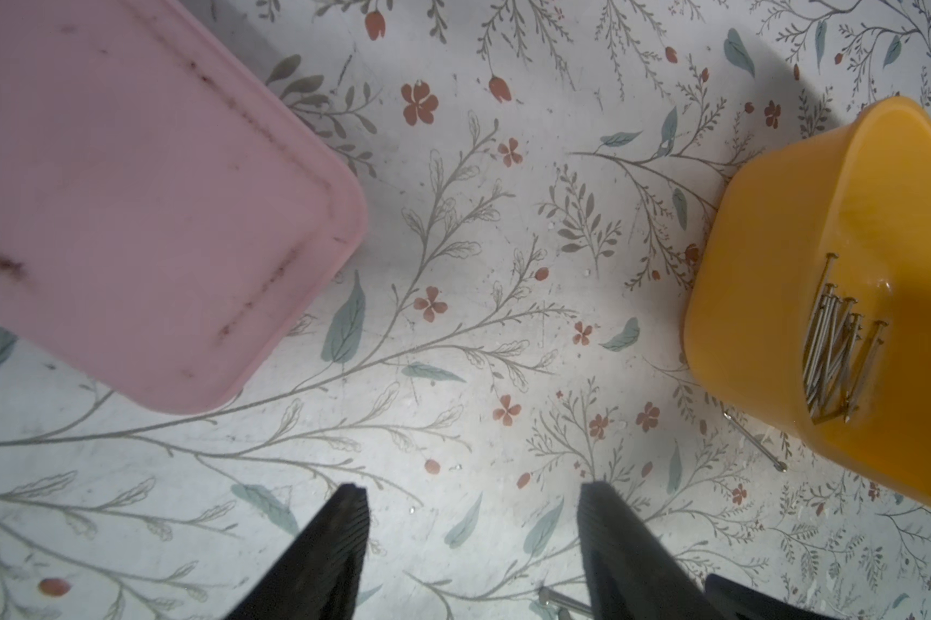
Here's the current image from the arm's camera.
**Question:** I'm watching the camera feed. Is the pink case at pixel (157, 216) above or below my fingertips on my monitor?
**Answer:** above

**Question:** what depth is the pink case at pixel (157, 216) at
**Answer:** 9.9 centimeters

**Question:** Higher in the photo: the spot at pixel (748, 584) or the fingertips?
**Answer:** the fingertips

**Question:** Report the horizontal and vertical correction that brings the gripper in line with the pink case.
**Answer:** 8.5 centimeters left, 6.1 centimeters up

